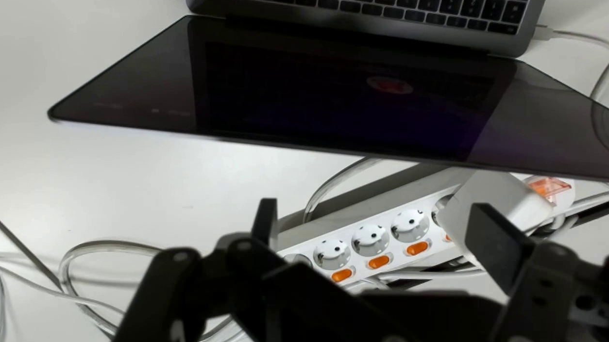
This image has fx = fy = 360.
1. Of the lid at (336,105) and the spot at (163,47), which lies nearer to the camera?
lid at (336,105)
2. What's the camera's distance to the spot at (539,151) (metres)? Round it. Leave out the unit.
0.16
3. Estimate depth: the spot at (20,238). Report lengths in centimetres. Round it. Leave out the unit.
40
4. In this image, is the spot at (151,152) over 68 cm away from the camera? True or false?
false
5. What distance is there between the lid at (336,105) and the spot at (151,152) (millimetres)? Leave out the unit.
252
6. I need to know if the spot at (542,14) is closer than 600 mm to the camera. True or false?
true
